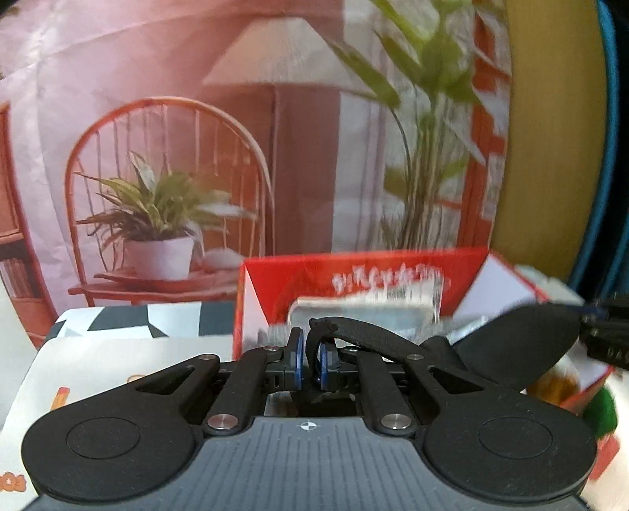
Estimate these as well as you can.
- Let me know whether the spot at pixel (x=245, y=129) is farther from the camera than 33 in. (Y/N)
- N
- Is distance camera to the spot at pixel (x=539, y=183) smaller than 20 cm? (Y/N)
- N
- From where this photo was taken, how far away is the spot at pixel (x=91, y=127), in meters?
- About 0.405 m
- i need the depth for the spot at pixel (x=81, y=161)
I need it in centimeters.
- About 43.1 cm
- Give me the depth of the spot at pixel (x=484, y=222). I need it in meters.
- About 0.620 m
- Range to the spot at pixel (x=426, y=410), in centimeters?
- About 6.7 cm
